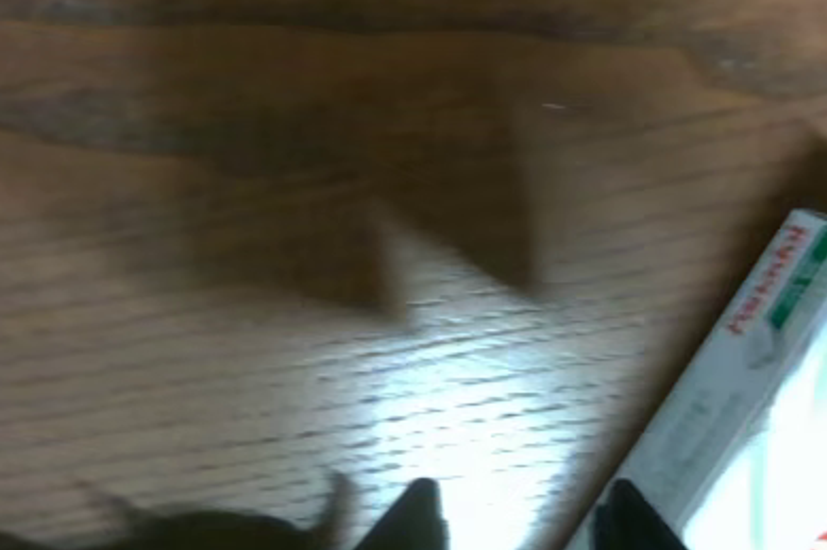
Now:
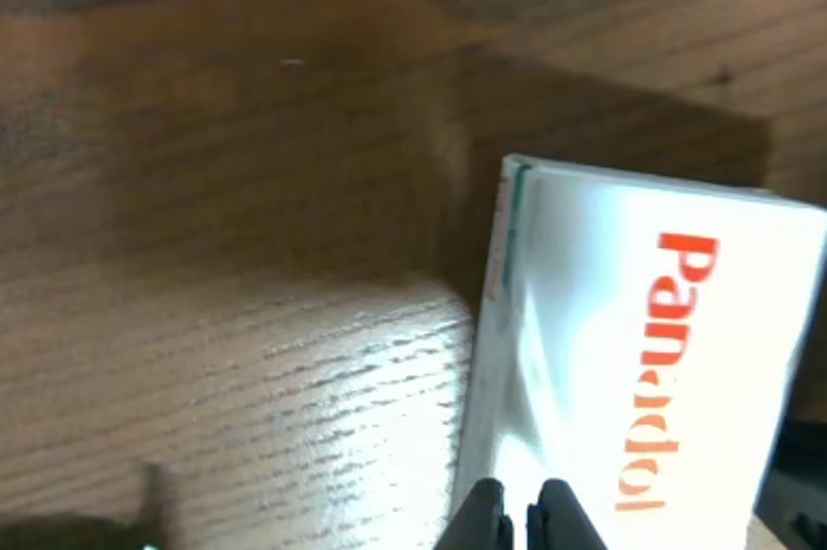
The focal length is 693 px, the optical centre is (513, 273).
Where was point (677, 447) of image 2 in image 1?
out of view
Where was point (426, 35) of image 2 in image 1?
[681, 97]
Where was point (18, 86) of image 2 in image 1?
[295, 97]
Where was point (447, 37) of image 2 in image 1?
[700, 101]
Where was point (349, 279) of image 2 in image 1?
[561, 319]
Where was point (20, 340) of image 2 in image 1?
[243, 340]
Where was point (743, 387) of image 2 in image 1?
out of view
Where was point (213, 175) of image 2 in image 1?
[457, 204]
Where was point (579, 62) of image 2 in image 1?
[814, 141]
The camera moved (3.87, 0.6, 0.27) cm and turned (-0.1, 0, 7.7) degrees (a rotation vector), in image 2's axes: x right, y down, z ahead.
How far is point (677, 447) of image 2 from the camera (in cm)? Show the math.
Same point in image 1: out of view, so can't triangulate
Depth ~ 11.4 cm
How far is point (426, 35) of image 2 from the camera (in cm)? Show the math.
Same point in image 1: (681, 97)
Lens distortion: small
Corrected for the turn = (681, 97) rotated by (0.1, 0, -7.7) degrees = (656, 75)
Parallax in x = 656 - 426 = 230 px
Pixels from centre = 656 - 513 = 143 px
Depth = (focal length * move right - pixels from centre * move ahead) / parallax = (693 * 3.87 - 143 * 0.27) / 230 = (2681.91 - 38.61) / 230 = 2643.3 / 230 = 11.5 cm
